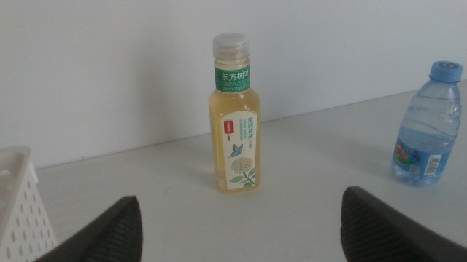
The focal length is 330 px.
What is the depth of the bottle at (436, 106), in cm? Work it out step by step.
True size: about 16.3 cm
Endpoints: (410, 184), (451, 62)
Size in the image = sqrt((451 - 410)^2 + (184 - 62)^2) = 129 px
Distance from the camera = focal length * true size / size in the image = 330 * 16.3 / 129 = 41.7 cm
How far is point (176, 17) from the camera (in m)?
0.458
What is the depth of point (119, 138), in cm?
53.2
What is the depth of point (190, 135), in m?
0.569
